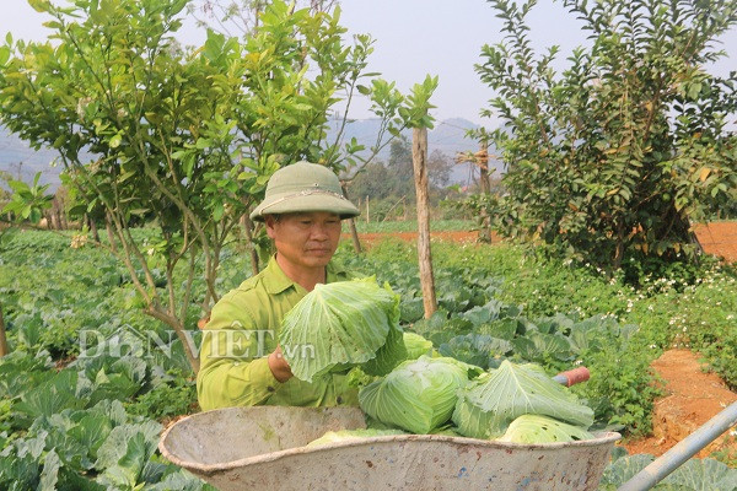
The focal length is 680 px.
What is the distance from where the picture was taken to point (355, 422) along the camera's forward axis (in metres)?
2.01

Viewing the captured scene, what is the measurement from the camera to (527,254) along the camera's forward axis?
32.6 ft

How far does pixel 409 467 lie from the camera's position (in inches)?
56.6

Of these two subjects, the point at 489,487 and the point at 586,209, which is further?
the point at 586,209

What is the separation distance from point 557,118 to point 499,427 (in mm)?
8453

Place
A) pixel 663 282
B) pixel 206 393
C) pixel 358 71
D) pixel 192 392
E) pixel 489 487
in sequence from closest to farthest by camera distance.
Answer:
pixel 489 487 < pixel 206 393 < pixel 358 71 < pixel 192 392 < pixel 663 282

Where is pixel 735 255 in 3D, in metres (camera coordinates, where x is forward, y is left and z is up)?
(15.40, -8.31, -0.24)

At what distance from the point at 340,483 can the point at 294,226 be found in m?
1.09

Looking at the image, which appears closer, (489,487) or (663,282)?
(489,487)

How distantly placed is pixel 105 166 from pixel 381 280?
23.0 feet

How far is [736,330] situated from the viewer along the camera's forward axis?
5.70 metres

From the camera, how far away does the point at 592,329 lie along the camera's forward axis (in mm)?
6488

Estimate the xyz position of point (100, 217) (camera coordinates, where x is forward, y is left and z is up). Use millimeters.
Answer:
(4680, 1848, 190)

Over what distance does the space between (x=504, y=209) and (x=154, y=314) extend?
250 inches

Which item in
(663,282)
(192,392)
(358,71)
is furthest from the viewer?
(663,282)

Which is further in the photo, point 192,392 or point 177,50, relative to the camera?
point 192,392

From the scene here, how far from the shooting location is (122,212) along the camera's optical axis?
4.42 m

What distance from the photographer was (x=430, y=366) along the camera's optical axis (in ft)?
6.21

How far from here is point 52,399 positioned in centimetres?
512

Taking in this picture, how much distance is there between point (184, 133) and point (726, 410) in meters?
3.83

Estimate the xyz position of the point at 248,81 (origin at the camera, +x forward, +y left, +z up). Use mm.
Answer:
(4172, 735, 1006)

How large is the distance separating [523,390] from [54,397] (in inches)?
176

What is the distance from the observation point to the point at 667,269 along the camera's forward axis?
358 inches
